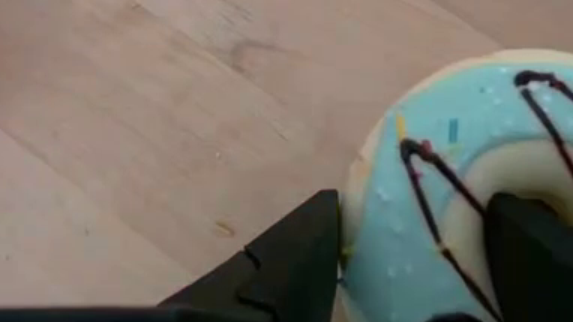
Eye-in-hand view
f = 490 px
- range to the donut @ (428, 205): 9 centimetres
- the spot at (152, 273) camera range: 13 centimetres
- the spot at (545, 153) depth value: 9 centimetres
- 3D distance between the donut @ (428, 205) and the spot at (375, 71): 5 centimetres
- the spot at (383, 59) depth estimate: 13 centimetres
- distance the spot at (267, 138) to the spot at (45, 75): 7 centimetres
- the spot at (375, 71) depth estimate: 13 centimetres
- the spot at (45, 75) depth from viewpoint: 15 centimetres
